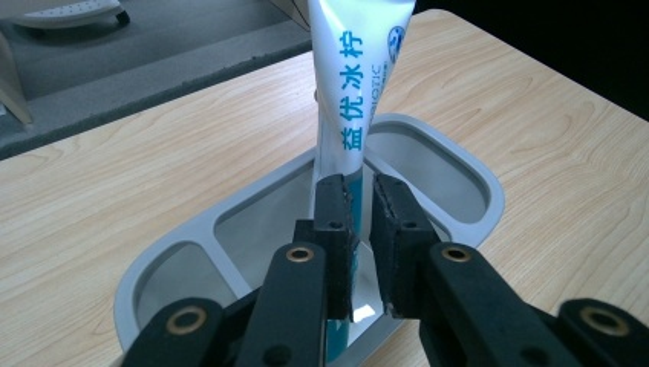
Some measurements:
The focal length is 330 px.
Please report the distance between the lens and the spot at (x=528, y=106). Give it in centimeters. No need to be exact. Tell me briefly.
35 centimetres.
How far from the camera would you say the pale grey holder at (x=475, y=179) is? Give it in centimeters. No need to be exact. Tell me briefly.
Roughly 15 centimetres.
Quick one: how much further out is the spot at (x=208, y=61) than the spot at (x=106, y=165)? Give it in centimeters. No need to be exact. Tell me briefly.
Roughly 105 centimetres.
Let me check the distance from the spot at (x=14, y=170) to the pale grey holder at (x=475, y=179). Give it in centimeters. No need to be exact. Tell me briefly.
Around 35 centimetres.
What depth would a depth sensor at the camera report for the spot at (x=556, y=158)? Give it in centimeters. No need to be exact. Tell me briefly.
Around 31 centimetres.
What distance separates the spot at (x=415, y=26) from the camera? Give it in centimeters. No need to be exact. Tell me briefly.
The spot at (x=415, y=26) sits about 44 centimetres away.
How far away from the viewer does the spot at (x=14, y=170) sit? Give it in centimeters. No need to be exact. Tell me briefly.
I'd say 28 centimetres.
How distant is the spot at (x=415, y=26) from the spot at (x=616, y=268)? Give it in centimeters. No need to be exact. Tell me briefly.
35 centimetres
